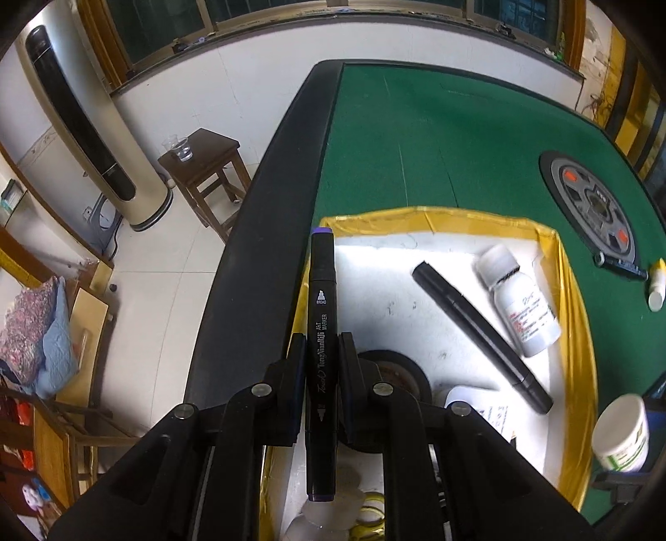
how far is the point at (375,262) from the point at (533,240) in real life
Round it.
~0.13 metres
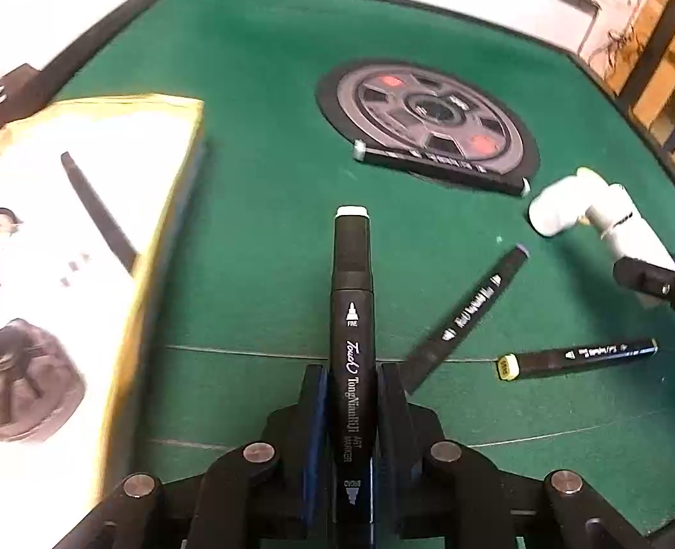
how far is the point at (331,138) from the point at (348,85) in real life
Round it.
~0.09 metres
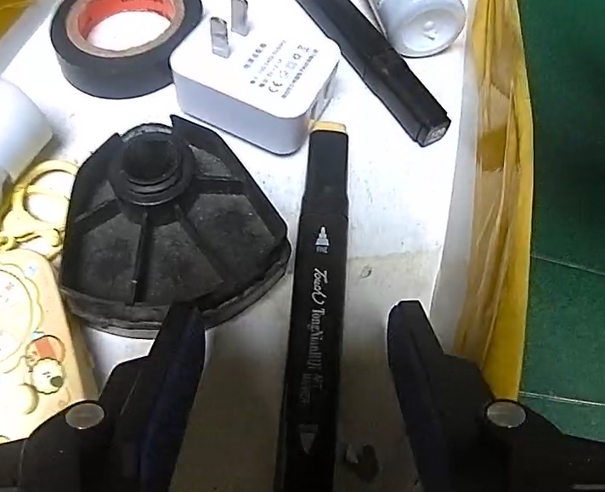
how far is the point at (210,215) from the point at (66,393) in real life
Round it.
~0.06 metres
